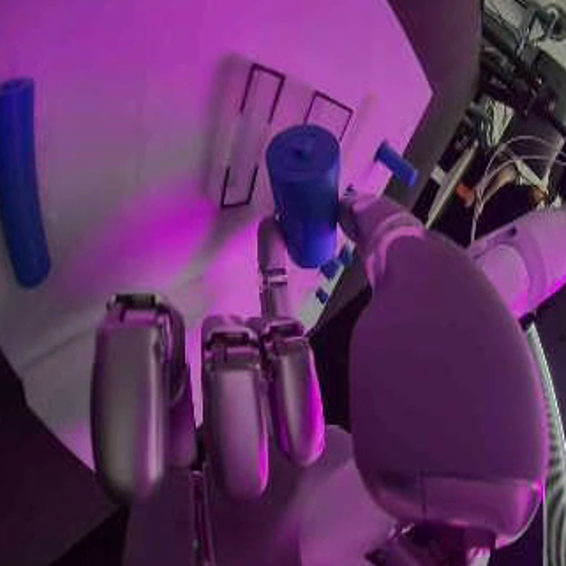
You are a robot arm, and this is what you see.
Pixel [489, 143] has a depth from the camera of 0.877 meters.
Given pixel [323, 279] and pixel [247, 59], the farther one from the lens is pixel [323, 279].
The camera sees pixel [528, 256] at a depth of 0.214 meters.
